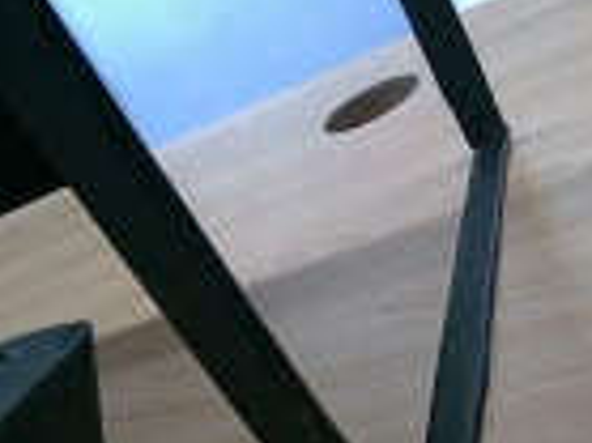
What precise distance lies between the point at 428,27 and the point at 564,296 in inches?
4.66

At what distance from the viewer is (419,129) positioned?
379mm

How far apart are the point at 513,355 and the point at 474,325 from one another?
0.052 ft

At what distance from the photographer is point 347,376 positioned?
0.819 feet

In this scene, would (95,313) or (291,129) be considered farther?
(291,129)

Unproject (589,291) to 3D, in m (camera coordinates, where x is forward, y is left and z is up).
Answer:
(0.223, -0.073, -0.017)

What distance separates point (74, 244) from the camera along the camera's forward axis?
1.620 feet

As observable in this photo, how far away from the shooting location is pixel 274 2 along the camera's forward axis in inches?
72.69

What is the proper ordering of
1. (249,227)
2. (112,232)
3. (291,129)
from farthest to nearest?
(291,129) > (249,227) > (112,232)

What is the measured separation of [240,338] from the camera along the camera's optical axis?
0.441 ft

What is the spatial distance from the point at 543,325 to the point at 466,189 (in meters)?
0.087

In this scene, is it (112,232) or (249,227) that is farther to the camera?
(249,227)

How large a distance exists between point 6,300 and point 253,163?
0.141 m

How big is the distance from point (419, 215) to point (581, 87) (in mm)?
80

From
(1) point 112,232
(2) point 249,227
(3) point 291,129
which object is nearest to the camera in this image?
(1) point 112,232

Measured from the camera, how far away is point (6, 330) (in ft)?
1.426

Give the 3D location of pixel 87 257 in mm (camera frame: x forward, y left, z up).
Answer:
(463, 100, -19)

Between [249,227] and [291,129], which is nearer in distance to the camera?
[249,227]

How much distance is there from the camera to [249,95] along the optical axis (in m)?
1.950

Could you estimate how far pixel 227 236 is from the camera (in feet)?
1.272

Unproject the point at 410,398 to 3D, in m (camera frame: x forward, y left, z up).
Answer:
(0.226, -0.029, -0.044)

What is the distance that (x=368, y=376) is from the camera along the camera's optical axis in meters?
0.244

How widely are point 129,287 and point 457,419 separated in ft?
0.727
